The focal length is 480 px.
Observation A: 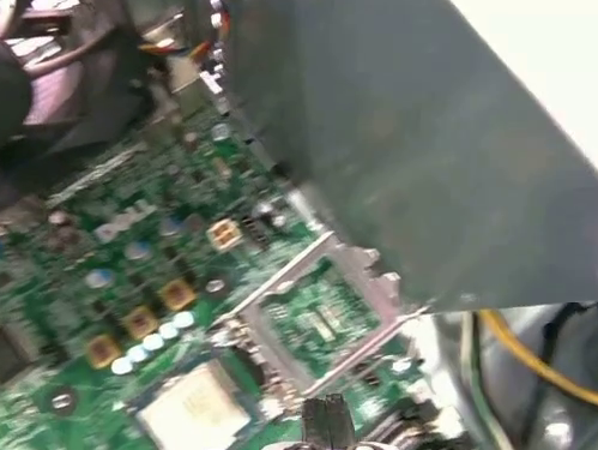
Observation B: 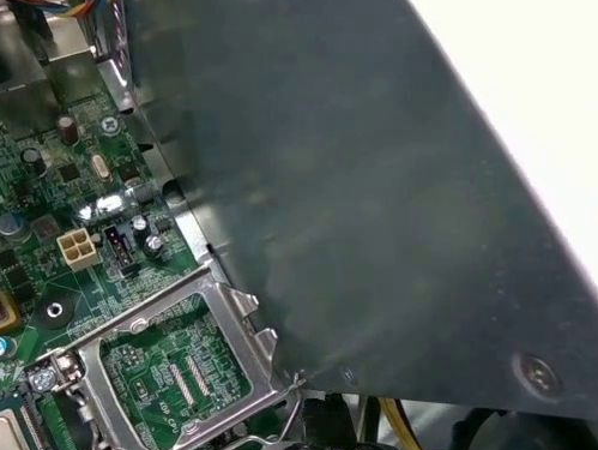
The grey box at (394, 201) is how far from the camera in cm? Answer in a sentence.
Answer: In camera coordinates, the grey box at (394, 201) has a depth of 6.6 centimeters.
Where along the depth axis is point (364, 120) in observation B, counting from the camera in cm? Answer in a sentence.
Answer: The range from the camera to point (364, 120) in observation B is 6.4 centimeters.
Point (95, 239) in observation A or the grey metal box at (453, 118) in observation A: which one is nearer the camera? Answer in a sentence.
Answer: Looking at point (95, 239) in observation A and the grey metal box at (453, 118) in observation A, what sits nearer the lens is the grey metal box at (453, 118) in observation A.
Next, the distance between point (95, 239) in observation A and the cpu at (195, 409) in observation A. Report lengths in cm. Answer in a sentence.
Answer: The distance of point (95, 239) in observation A from the cpu at (195, 409) in observation A is about 8.4 centimeters.
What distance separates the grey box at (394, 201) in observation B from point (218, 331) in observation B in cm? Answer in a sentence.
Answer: The actual distance between the grey box at (394, 201) in observation B and point (218, 331) in observation B is close to 12.1 centimeters.
